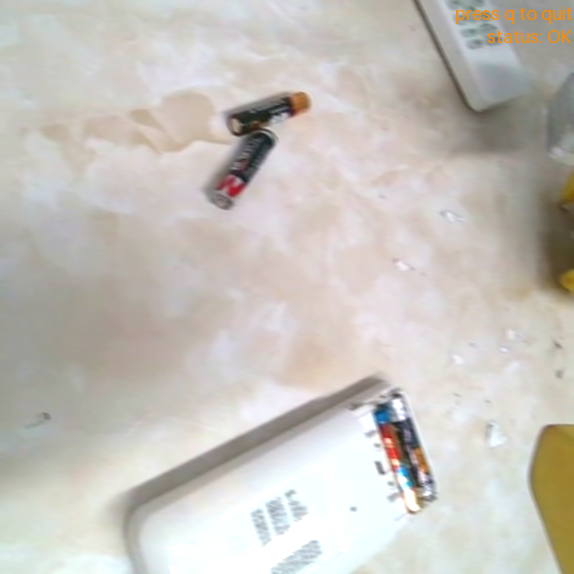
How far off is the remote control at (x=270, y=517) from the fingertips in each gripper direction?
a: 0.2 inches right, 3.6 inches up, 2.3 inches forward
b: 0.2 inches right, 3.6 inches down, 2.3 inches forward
b
